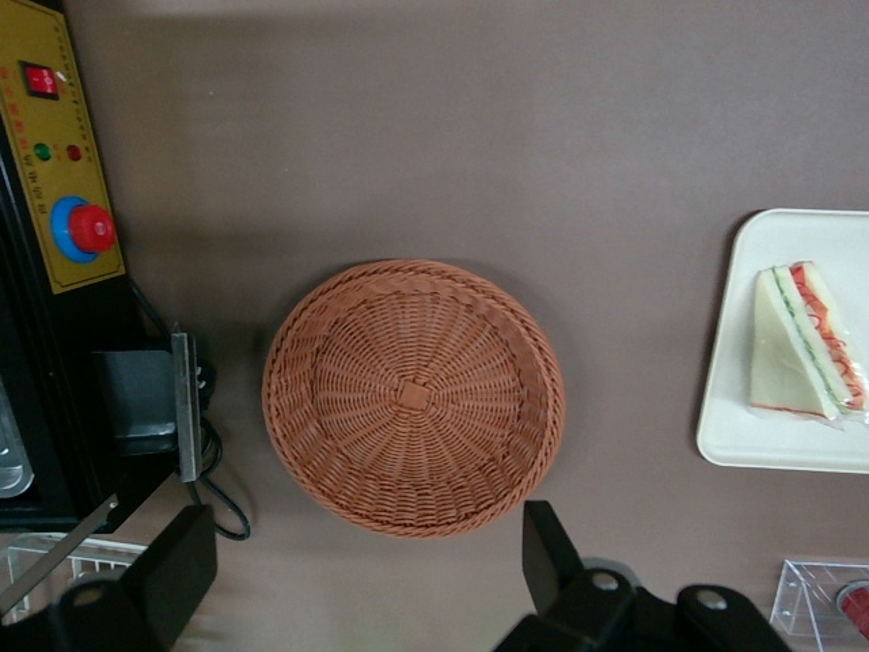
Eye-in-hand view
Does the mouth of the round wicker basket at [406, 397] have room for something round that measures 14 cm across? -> Yes.
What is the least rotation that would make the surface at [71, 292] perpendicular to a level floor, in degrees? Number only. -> 0
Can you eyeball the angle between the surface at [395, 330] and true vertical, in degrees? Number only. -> 89
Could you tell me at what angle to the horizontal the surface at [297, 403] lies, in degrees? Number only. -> 55
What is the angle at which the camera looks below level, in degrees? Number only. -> 72
